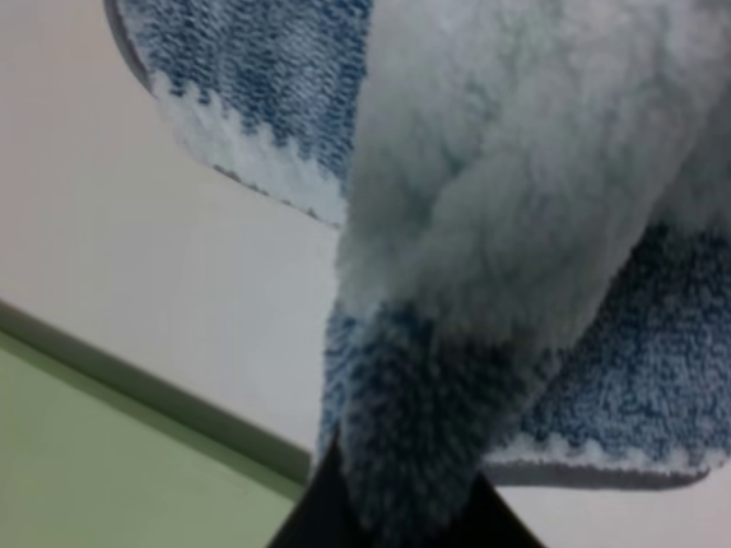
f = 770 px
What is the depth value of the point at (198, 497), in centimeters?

around 28.3 cm

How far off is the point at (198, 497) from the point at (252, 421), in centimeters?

around 5.0 cm

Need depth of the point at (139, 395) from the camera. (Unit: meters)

around 0.277 m

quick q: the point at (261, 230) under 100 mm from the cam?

no

